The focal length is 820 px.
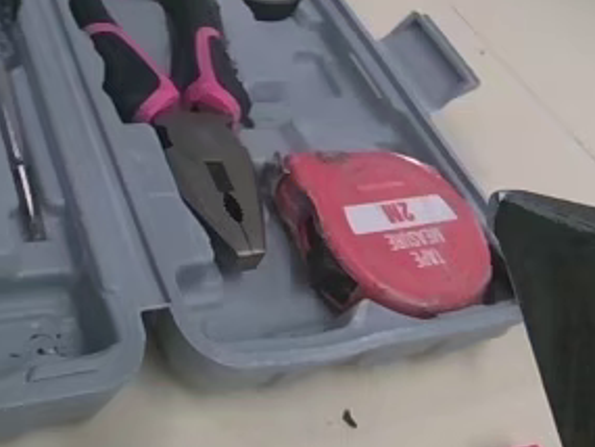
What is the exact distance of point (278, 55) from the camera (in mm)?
300

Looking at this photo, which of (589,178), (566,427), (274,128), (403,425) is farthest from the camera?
(589,178)

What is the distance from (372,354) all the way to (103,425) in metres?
0.07

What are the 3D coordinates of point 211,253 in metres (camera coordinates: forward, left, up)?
(0.224, 0.024, -0.008)

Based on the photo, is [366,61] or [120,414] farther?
[366,61]

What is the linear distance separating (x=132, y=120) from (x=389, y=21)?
0.16 metres

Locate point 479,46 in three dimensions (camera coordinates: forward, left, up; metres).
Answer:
(0.382, -0.080, 0.080)

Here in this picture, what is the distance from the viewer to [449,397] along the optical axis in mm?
244

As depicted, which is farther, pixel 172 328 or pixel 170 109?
pixel 170 109

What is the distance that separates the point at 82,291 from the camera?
0.657 ft

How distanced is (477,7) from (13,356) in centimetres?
30.1

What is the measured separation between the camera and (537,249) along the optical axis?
0.10 meters

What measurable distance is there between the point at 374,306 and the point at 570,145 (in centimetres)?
16.2

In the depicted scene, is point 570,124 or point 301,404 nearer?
point 301,404

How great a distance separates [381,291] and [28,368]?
3.87 inches

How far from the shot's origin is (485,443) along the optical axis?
239 mm

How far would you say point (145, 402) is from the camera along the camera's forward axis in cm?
20.2

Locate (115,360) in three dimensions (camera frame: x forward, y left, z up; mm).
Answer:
(187, 42, -31)

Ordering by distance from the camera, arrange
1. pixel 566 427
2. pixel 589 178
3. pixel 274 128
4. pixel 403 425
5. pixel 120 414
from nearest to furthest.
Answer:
pixel 566 427 < pixel 120 414 < pixel 403 425 < pixel 274 128 < pixel 589 178

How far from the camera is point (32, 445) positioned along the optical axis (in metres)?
0.18

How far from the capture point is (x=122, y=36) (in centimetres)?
26.2

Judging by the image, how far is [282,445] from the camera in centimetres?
21.2

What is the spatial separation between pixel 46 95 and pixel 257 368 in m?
0.10
